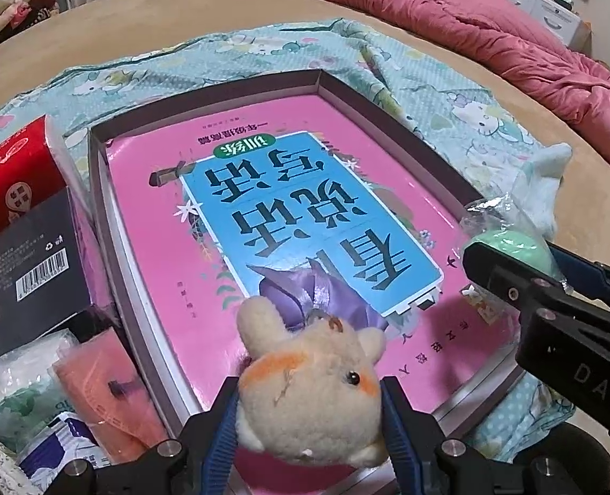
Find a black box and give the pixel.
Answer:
(27, 269)

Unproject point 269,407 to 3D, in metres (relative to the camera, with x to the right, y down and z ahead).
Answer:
(-0.011, 0.047, 0.089)

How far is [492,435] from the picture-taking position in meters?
0.127

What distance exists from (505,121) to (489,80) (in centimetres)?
19.2

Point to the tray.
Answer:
(209, 103)

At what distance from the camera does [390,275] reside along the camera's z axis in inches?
7.36

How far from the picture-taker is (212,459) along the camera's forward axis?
0.067 m

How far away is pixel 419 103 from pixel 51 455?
1.337ft

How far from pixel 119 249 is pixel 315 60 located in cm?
34.8

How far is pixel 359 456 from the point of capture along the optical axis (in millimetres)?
92

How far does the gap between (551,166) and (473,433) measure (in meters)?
0.284

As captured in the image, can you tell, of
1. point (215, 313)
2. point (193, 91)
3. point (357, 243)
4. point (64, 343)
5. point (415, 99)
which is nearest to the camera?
point (64, 343)

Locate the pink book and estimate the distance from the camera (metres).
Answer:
[156, 269], 0.173 metres

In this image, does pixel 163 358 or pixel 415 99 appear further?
pixel 415 99

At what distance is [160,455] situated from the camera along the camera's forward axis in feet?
0.211

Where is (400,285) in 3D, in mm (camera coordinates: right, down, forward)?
(55, 21, 184)

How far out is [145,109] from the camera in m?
0.233

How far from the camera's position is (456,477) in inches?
2.16

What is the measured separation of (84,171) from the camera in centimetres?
23.2

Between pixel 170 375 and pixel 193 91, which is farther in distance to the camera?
pixel 193 91
